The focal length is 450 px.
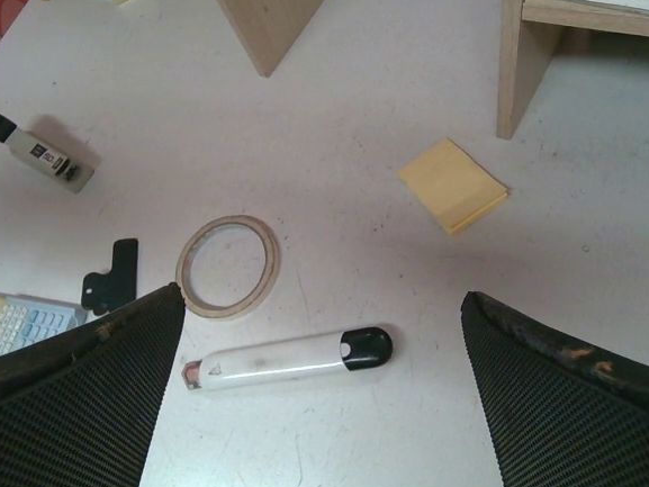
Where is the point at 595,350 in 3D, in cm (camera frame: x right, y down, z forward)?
(5.8, 2.3, 9.3)

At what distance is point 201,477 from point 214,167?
0.888 ft

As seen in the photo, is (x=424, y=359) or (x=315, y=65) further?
(x=315, y=65)

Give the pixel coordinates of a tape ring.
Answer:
[228, 264]

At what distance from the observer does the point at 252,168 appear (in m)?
0.419

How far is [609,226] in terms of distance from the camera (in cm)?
29.9

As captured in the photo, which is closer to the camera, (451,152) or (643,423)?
(643,423)

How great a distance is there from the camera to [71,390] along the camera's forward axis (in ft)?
0.278

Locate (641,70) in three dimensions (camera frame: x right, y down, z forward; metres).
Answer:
(0.244, -0.133, 0.339)

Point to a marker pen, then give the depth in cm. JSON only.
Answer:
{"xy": [288, 360], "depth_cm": 31.5}

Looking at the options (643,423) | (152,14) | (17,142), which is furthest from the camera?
(152,14)

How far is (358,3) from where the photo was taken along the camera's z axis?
0.469 metres

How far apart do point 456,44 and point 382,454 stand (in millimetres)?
351

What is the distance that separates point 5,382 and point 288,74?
434 millimetres

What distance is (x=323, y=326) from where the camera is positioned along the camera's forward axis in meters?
0.333

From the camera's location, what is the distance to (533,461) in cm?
9.8

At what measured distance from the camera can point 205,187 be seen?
0.428 metres

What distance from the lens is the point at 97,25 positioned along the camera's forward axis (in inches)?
24.27

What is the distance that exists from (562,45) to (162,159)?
38.8cm
